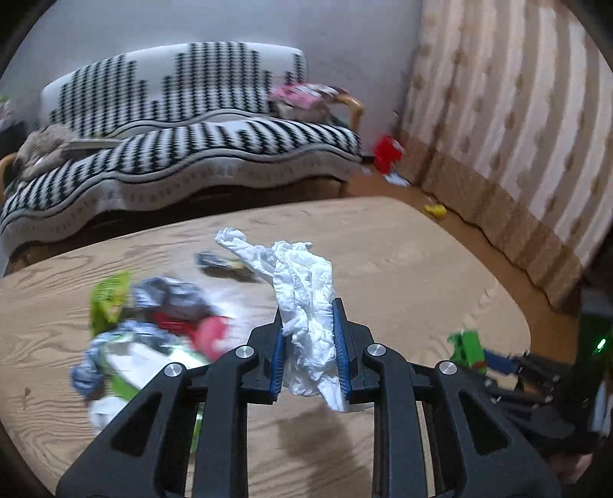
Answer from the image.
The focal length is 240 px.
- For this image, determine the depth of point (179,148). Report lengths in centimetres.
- 63.3 cm
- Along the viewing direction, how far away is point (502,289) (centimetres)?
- 38.5 cm
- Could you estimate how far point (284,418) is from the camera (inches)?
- 7.4 in
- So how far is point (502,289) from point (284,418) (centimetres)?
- 50.2 cm
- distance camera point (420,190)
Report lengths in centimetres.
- 188.5 cm
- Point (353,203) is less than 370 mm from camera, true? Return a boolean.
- False
